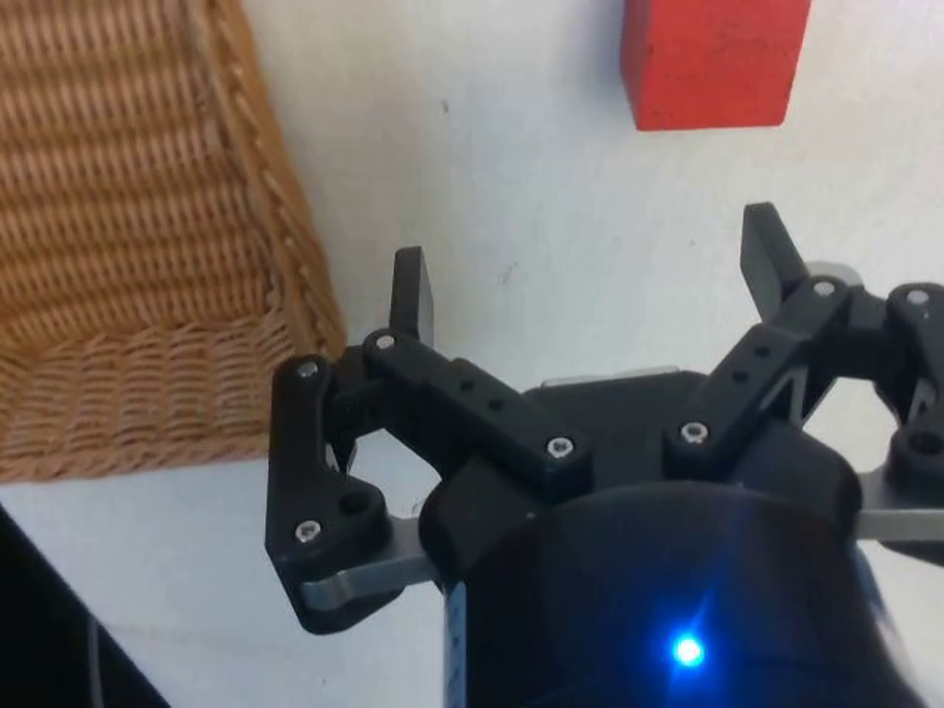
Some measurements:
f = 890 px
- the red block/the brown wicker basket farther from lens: the brown wicker basket
